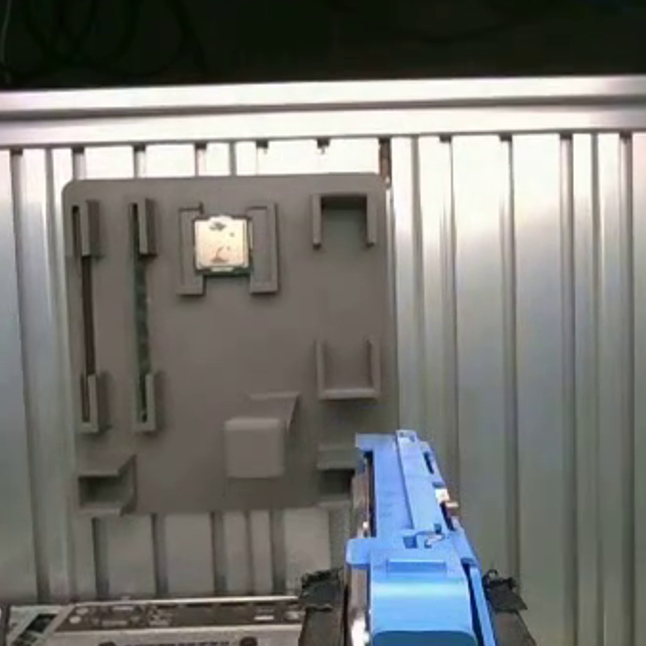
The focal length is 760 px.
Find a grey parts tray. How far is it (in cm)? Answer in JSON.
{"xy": [234, 362], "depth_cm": 49.0}
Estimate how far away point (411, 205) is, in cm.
49.5
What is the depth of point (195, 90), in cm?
48.6
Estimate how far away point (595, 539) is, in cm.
51.2
